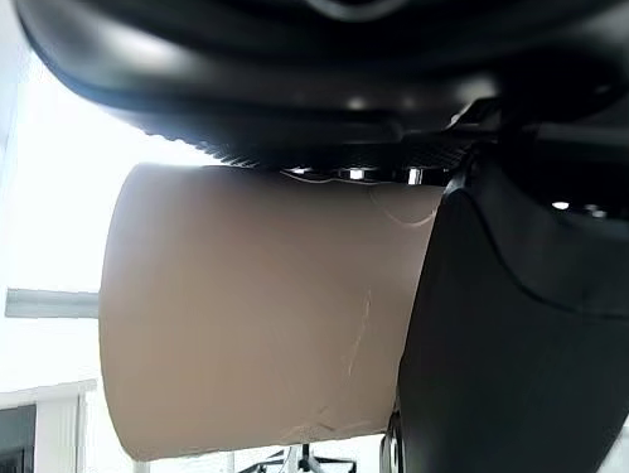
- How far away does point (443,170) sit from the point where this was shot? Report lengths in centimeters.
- Estimated at 9.0cm.
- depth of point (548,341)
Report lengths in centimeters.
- Somewhere near 5.4cm.
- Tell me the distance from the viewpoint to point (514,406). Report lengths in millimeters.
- Approximately 59mm.
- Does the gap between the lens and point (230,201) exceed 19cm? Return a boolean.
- False
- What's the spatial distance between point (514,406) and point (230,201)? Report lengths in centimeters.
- Best guess: 6.7cm.
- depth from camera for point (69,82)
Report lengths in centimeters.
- Close to 6.1cm.
